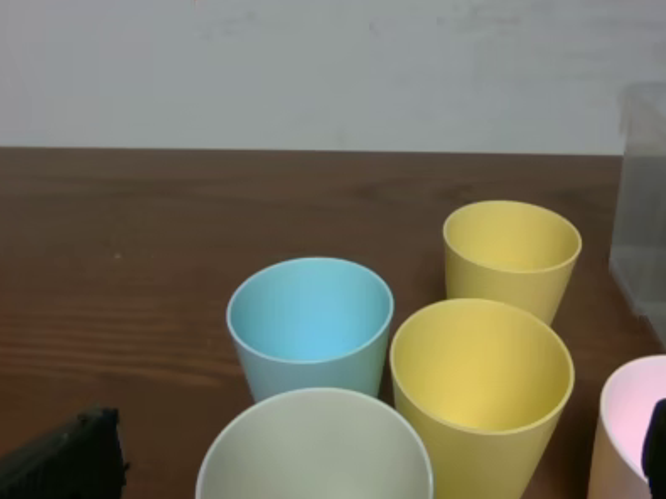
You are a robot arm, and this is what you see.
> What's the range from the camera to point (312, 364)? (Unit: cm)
22.6
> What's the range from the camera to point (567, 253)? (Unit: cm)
29.9
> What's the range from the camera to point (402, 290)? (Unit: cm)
39.9
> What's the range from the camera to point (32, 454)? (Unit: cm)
7.7
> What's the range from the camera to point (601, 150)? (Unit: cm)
57.4
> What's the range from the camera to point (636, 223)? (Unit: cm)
35.5
